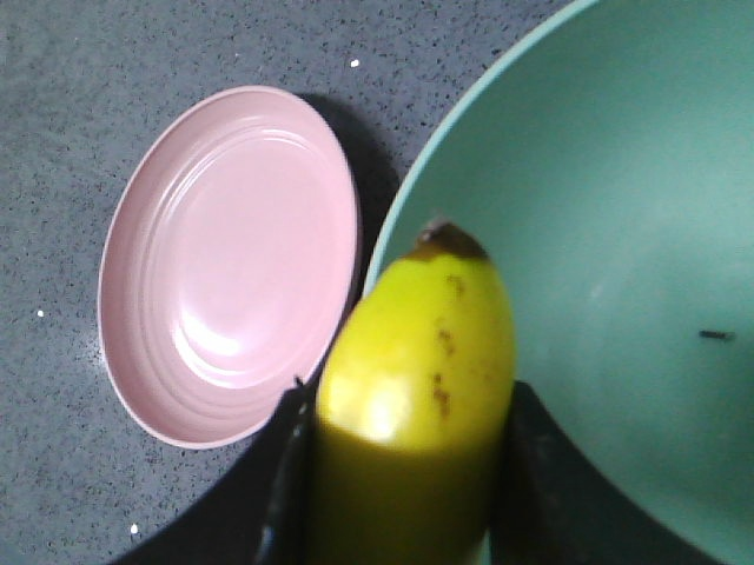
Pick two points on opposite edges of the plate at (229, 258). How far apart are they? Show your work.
Physical span ≈ 19.4 cm
Edge pixels: (159, 437), (295, 96)
Span in pixels = √((295 - 159)² + (437 - 96)²) = 367 px
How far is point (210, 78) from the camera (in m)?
0.397
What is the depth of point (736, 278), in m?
0.197
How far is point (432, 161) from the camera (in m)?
0.176
